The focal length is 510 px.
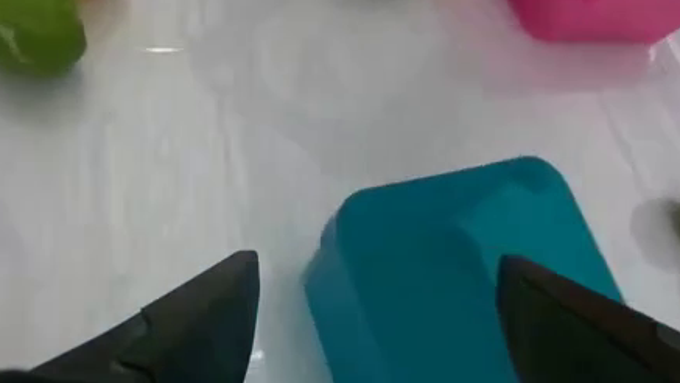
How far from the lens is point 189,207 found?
0.240 metres

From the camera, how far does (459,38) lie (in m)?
0.362

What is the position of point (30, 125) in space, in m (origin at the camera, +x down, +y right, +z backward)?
(-0.030, -0.143, -0.229)

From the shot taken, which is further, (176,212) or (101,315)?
(176,212)

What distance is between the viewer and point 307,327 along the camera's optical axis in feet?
0.780

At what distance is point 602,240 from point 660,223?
63 mm

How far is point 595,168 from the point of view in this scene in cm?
35.9

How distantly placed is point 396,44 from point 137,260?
8.41 inches

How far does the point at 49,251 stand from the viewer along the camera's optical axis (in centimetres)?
21.1

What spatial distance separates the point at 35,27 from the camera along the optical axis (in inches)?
8.14

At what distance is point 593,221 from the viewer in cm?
33.6

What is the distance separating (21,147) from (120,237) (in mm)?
61

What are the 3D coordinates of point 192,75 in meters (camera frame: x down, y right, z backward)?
(-0.063, -0.080, -0.270)

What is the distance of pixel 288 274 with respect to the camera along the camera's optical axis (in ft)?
0.804

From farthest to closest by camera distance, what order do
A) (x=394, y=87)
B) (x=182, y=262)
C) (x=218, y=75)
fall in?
(x=394, y=87), (x=218, y=75), (x=182, y=262)

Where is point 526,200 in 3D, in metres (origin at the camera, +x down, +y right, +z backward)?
(0.004, 0.094, -0.255)

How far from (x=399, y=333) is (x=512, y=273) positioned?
16.0 centimetres

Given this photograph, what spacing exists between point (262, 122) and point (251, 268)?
0.189m

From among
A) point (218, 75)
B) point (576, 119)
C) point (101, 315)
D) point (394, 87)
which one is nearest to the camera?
point (101, 315)

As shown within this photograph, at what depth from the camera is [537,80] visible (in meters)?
0.374

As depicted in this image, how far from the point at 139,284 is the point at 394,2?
0.828 feet

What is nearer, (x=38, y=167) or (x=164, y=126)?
(x=38, y=167)
